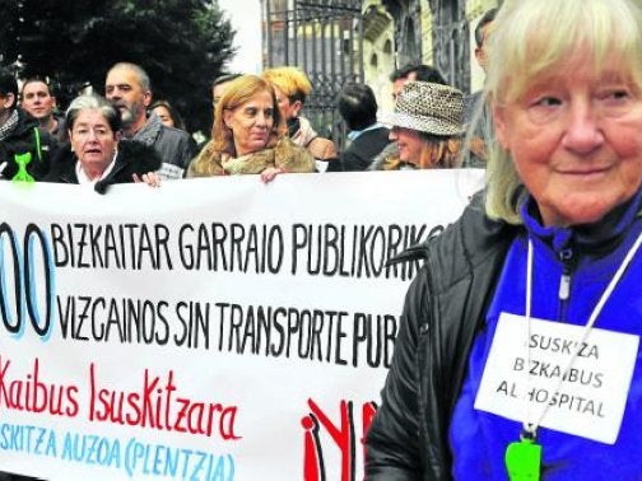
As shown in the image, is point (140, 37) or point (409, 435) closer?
point (409, 435)

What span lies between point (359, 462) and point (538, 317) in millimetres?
2077

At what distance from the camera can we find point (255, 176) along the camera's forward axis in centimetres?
390

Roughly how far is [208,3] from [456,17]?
906 inches

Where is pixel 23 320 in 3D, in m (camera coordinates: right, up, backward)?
(-1.23, -0.33, -4.49)

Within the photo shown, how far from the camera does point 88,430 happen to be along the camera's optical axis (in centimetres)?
426

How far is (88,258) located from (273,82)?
2.30 meters

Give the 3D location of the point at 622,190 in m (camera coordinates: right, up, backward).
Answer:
(0.41, 0.07, -1.47)

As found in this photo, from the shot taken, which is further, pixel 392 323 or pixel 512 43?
pixel 392 323

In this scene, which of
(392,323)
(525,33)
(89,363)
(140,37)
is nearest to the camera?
(525,33)

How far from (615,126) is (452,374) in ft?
1.44

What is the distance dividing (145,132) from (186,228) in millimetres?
2118

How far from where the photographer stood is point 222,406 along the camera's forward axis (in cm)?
388

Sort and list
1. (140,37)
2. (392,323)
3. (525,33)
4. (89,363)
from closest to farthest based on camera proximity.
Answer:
1. (525,33)
2. (392,323)
3. (89,363)
4. (140,37)

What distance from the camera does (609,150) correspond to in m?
1.47

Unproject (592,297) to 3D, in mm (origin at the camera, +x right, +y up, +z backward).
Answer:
(371, -77, -1483)

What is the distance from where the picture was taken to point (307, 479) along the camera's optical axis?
3.66 metres

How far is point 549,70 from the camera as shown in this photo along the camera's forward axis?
1450 mm

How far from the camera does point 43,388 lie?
442 cm

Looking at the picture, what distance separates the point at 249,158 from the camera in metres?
4.47

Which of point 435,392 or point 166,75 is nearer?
point 435,392

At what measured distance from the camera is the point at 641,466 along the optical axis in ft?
4.70

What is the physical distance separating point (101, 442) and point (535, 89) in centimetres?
314
